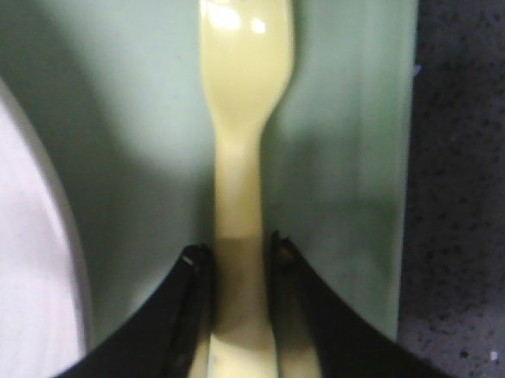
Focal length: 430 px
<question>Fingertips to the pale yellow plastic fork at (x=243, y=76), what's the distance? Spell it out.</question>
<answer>Five centimetres.</answer>
